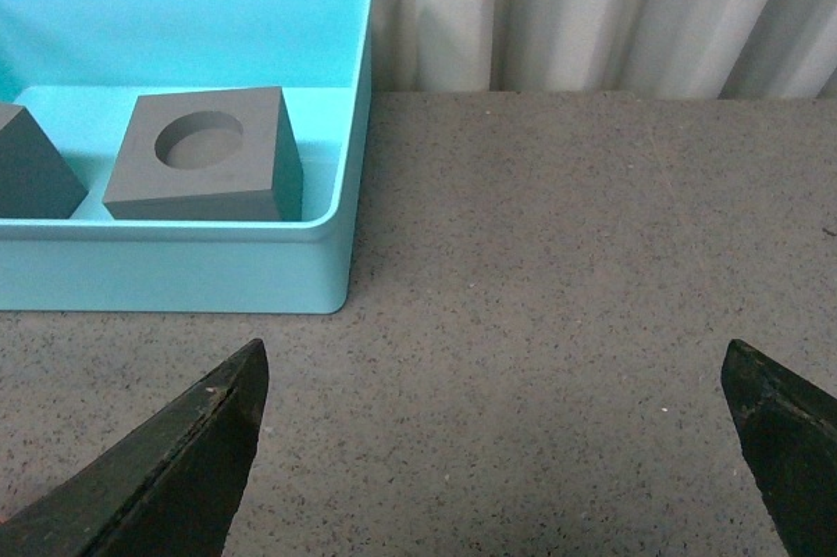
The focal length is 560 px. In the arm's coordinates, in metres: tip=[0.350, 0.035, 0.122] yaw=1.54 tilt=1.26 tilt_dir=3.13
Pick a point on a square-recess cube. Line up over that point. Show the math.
Square-recess cube: at (35, 182)
Spot straight below the gripper: below the image
Error right in the image: about -0.272 m
Error up in the image: about 0.206 m
Image right, in the arm's axes = (cos(yaw), sin(yaw)) = (cos(1.54), sin(1.54)) = (0.031, 1.000)
Image up, in the arm's axes = (-sin(yaw), cos(yaw)) = (-1.000, 0.031)
Move = error right * image right + error up * image up = -0.272 * (0.031, 1.000) + 0.206 * (-1.000, 0.031) = (-0.214, -0.266) m
Goal = tip + move = (0.350, 0.035) + (-0.214, -0.266) = (0.136, -0.231) m
Length of the move = sqrt((-0.214)^2 + (-0.266)^2) = 0.341 m
Already lined up (within 0.02 m)? 0.341 >= 0.02, so no
